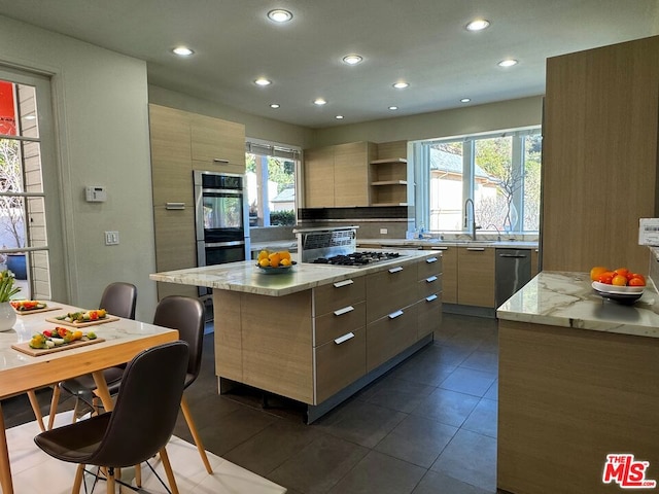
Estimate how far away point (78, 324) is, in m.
1.970
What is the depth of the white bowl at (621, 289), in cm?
169.7
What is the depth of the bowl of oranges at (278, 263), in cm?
261.9
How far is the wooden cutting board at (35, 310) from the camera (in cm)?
222.7
